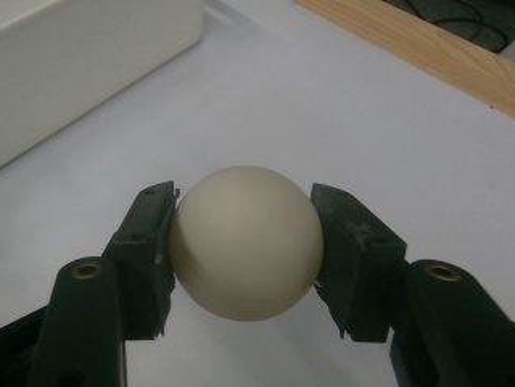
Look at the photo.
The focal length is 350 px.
Q1. How wide is the ball seen at (x=247, y=237), so I know how far to open the claw? Reply in plain English.
A1. In reality, the ball seen at (x=247, y=237) is 3.8 centimeters wide.

Q2. If I'm looking through this camera, how far away is the ball seen at (x=247, y=237)? Reply in plain English.
A2. From where the picture was taken, the ball seen at (x=247, y=237) is about 8.0 centimeters away.

